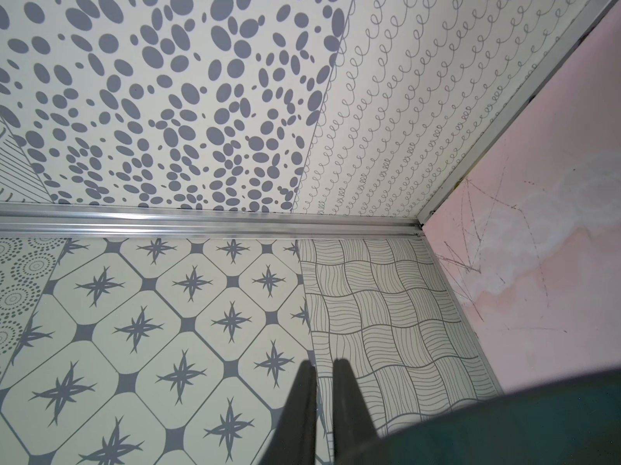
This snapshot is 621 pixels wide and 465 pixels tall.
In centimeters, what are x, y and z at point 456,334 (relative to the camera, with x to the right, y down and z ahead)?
(26.1, 17.1, 45.6)

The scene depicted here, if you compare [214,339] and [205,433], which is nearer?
[205,433]

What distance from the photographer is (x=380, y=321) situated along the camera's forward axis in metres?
0.433

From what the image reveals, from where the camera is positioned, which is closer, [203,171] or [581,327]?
[581,327]

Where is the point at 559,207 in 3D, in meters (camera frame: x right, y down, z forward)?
(0.297, -0.028, 0.294)

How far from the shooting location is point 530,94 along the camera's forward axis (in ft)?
1.094

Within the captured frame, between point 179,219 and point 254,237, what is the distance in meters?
0.119

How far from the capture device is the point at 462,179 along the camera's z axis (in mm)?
436

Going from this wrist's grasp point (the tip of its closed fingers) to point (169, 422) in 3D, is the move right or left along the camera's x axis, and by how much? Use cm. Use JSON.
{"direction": "left", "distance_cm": 15.9}

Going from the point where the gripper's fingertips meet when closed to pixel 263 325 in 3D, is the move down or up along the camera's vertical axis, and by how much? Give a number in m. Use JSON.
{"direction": "down", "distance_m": 0.078}

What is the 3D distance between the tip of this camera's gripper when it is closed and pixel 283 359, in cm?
29.5

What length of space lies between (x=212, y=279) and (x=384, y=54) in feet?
1.209

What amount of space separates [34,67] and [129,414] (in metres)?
0.341

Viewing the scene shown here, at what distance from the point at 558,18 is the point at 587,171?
0.580 ft

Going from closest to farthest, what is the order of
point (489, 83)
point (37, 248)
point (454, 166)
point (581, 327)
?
1. point (581, 327)
2. point (489, 83)
3. point (37, 248)
4. point (454, 166)

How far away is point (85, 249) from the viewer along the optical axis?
1.277 ft

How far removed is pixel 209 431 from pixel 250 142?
0.329 meters

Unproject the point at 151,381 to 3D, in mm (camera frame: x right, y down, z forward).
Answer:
(-183, 162, 317)

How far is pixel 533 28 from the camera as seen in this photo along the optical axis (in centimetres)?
29.4

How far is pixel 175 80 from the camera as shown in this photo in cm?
28.6

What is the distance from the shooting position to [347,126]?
361mm

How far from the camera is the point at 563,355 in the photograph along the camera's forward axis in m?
0.291

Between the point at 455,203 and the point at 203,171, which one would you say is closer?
the point at 203,171

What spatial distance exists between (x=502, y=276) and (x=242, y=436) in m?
0.389

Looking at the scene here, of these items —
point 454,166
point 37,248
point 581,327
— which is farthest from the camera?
point 454,166

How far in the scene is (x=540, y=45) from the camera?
31.0 centimetres

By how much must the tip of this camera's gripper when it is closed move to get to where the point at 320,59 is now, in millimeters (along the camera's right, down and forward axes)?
(6, -231, 193)
